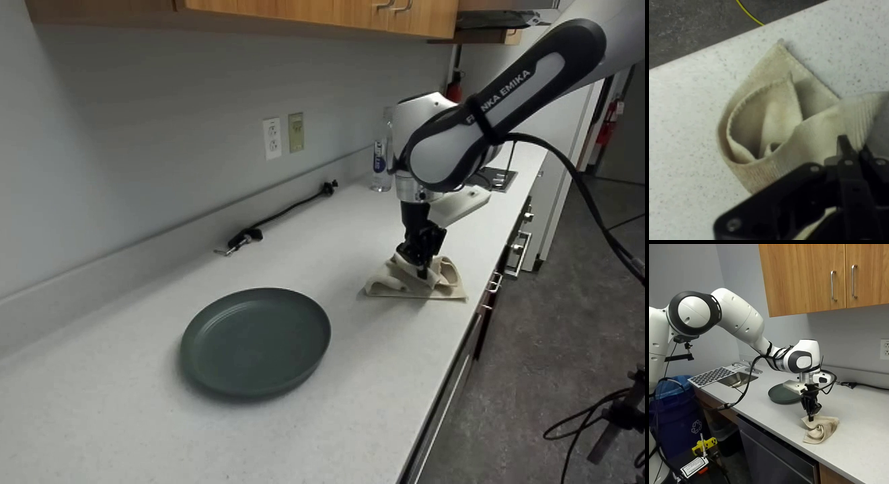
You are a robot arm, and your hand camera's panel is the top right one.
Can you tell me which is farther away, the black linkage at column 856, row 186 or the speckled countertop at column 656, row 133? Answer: The speckled countertop, I'd say.
